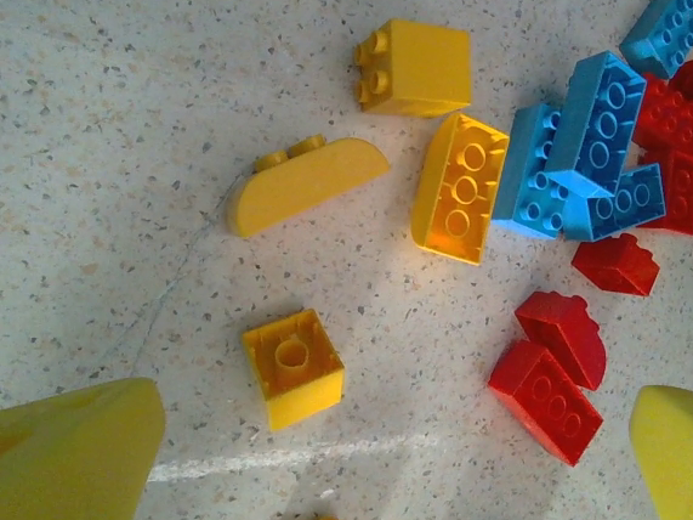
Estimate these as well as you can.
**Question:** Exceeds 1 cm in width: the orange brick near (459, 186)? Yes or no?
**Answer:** Yes.

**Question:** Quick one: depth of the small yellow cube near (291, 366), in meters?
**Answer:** Approximately 0.189 m.

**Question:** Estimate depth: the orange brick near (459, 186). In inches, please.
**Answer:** Roughly 8.6 in.

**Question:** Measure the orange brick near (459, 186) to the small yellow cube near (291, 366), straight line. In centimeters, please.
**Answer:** The distance is about 10.7 cm.

